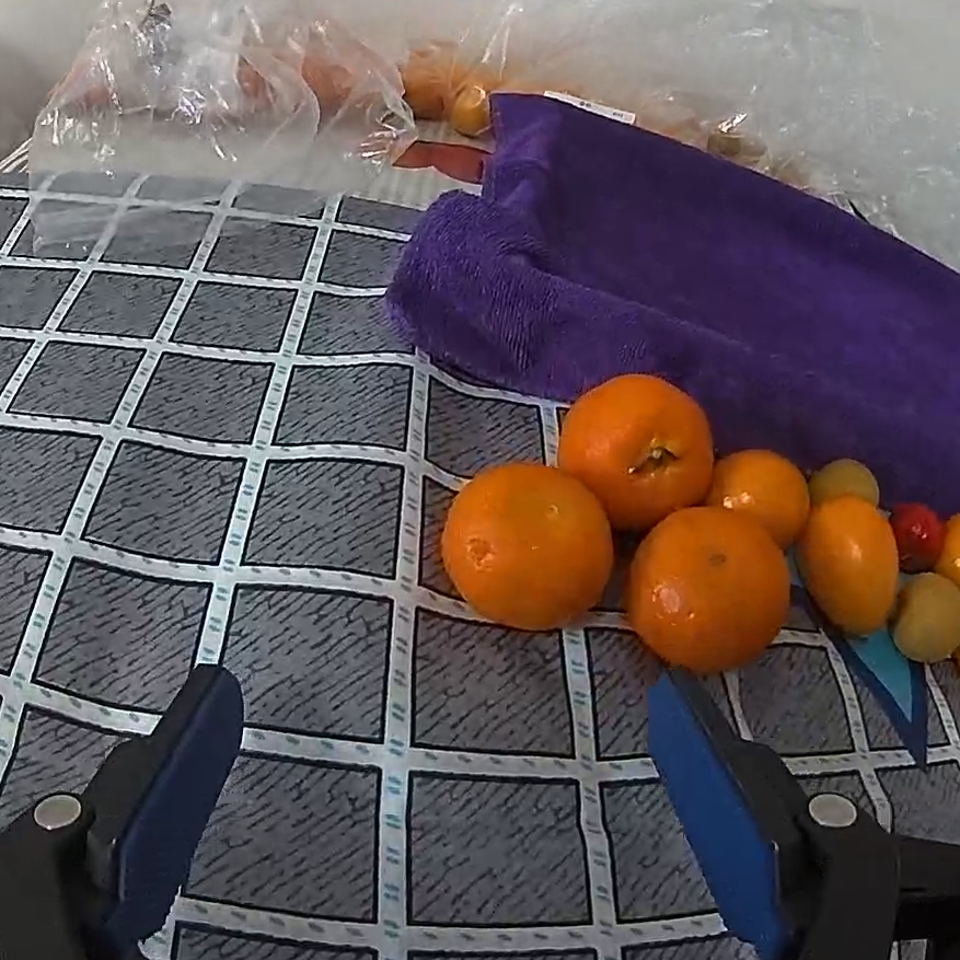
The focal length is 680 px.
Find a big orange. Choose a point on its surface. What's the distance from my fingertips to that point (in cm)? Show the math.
Where the fingertips would meet: at (444, 675), depth ≈ 13.1 cm
Big orange: at (524, 542), depth ≈ 14.3 cm
Ahead = object depth - fingertip depth = 14.3 - 13.1 = 1.2 cm
Right of the fingertips ≈ 1.7 cm
Down from the fingertips ≈ -2.6 cm
Straight-line distance = √(ahead² + right² + down²) = √(1.2² + 1.7² + (-2.6)²) = 3.3 cm
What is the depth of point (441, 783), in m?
0.13
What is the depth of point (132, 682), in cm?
13.0
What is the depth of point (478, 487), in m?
0.15
